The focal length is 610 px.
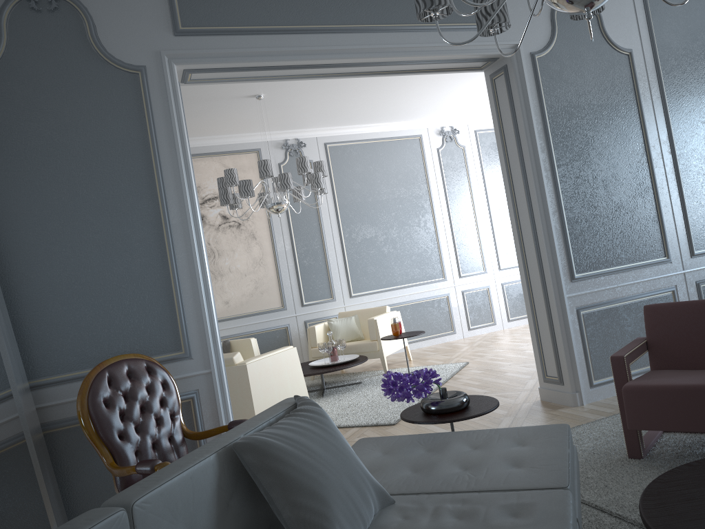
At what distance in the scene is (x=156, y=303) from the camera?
2.91 m

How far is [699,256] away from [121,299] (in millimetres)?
3643

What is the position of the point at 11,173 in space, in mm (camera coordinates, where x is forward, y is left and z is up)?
(2746, 1534, 359)

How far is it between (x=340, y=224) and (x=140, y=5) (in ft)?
14.1

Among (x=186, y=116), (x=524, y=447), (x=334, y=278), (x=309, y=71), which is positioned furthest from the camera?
(x=334, y=278)

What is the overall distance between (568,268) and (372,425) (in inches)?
63.4

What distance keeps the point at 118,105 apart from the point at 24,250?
0.80m

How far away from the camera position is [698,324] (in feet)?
9.17

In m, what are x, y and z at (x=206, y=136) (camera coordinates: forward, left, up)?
(6.62, 1.59, 1.27)

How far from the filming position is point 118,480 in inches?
94.8

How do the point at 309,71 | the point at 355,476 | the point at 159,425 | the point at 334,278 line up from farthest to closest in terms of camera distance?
the point at 334,278 > the point at 309,71 > the point at 159,425 > the point at 355,476

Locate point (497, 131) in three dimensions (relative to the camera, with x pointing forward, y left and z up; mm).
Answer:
(4003, -950, 799)

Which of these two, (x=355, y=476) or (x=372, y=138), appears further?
(x=372, y=138)

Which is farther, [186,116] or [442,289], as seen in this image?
[442,289]

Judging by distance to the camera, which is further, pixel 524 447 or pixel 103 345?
pixel 103 345

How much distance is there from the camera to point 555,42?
3862mm

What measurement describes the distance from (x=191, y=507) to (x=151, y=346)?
176cm

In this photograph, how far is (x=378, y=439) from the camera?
2.34 m

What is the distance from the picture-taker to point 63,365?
275 centimetres

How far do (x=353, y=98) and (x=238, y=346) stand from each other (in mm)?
2729

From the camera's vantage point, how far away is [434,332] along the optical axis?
24.4ft

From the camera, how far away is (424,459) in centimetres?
201

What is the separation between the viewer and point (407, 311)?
7.34m
